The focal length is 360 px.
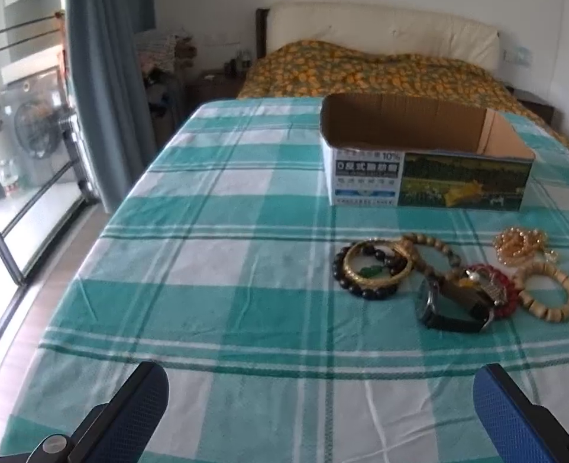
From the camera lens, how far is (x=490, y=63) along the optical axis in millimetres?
2180

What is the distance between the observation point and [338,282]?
35.3 centimetres

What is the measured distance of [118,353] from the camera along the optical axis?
0.290 meters

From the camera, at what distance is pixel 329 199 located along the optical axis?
1.576 feet

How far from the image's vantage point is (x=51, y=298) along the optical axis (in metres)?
1.410

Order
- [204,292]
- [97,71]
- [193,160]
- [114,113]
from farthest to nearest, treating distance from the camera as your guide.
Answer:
1. [114,113]
2. [97,71]
3. [193,160]
4. [204,292]

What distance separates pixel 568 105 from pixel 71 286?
3.219 metres

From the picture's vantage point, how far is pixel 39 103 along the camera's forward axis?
6.412 feet

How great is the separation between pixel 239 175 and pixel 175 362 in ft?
1.067

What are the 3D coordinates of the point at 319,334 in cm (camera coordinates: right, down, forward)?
(3.0, 8.8, 30.3)

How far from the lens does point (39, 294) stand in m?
1.436

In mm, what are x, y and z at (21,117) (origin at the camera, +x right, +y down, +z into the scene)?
(-1844, -826, 1976)

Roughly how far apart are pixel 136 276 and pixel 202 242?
0.086 m

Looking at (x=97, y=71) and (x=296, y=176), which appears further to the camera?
(x=97, y=71)

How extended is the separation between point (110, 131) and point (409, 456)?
1.916m

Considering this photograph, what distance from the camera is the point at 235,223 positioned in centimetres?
44.6

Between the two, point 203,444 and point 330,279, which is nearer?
point 203,444

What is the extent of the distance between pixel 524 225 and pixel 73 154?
2.121 metres

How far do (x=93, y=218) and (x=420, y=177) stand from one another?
195.2 centimetres

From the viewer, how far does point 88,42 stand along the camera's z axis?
4.743 feet

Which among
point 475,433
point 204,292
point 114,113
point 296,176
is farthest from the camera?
point 114,113

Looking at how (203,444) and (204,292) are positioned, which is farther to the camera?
(204,292)

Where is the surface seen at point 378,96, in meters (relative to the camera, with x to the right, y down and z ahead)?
(0.150, -0.225, 0.561)
